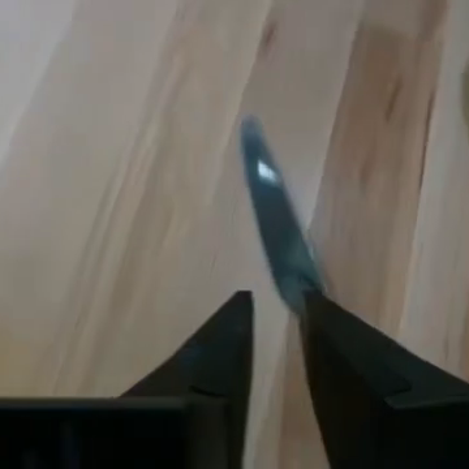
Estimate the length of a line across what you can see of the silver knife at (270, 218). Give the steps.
True span ~ 1.8 cm
Endpoints: (257, 223), (295, 210)
Span in pixels = sqrt((295 - 257)**2 + (223 - 210)**2) = 40 px
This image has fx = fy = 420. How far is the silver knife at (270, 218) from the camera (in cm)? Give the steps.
Distance = focal length * true span / span in pixels = 420 * 1.8 / 40 = 18.9 cm
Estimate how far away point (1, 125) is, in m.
0.185
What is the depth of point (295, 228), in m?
0.179
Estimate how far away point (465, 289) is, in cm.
17.5
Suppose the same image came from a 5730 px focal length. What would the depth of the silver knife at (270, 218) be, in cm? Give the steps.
Distance = focal length * true span / span in pixels = 5730 * 1.8 / 40 = 257.9 cm
